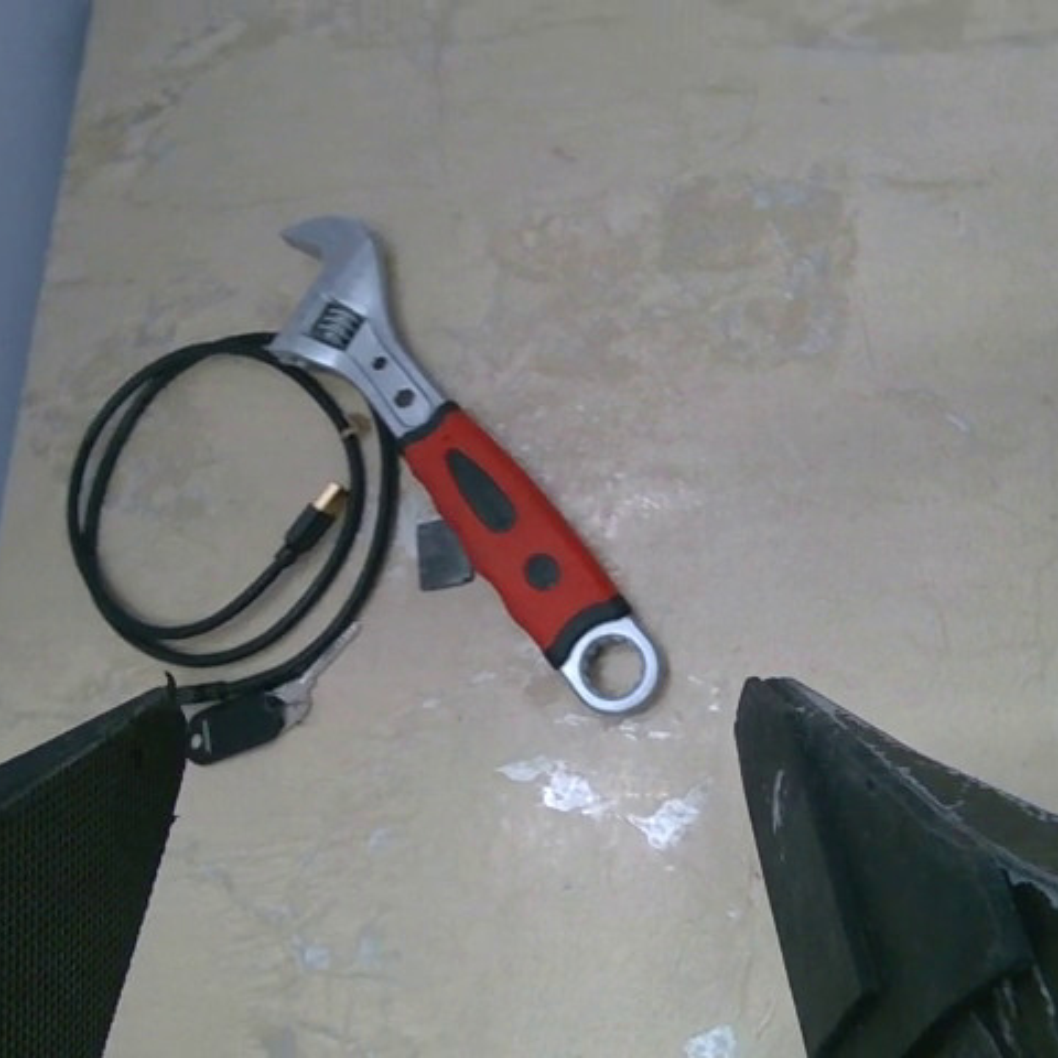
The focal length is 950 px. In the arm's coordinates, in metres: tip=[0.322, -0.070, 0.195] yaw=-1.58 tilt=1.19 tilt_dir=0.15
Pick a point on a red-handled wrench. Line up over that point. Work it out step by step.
Red-handled wrench: at (567, 605)
Going straight down, the gripper lands at: (697, 773)
Error right in the image ≈ -0.039 m
Error up in the image ≈ 0.057 m
Image right, in the arm's axes = (cos(yaw), sin(yaw)) = (cos(-1.58), sin(-1.58)) = (-0.009, -1.000)
Image up, in the arm's axes = (-sin(yaw), cos(yaw)) = (1.000, -0.009)
Move = error right × image right + error up × image up = -0.039 × (-0.009, -1.000) + 0.057 × (1.000, -0.009) = (0.057, 0.038) m
Target = tip + move = (0.322, -0.070) + (0.057, 0.038) = (0.379, -0.032) m
Length of the move = √(0.057² + 0.038²) = 0.069 m
Lined up already (within 0.02 m)? 0.069 ≥ 0.02, so no
